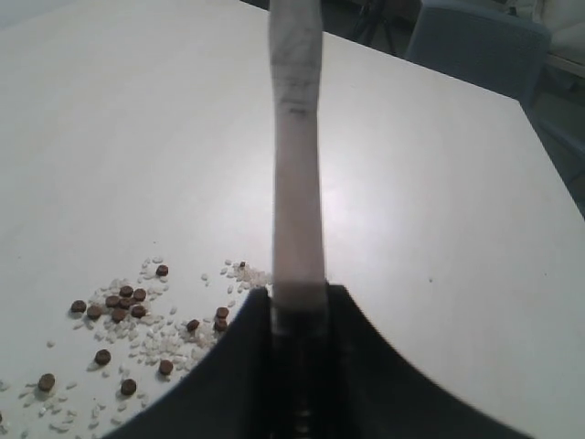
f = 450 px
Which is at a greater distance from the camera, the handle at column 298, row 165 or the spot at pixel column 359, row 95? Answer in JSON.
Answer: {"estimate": "spot at pixel column 359, row 95"}
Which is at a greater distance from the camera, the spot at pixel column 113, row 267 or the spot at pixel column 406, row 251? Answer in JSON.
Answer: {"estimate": "spot at pixel column 406, row 251"}
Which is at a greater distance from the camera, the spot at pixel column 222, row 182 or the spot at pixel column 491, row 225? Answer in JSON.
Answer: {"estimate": "spot at pixel column 491, row 225"}
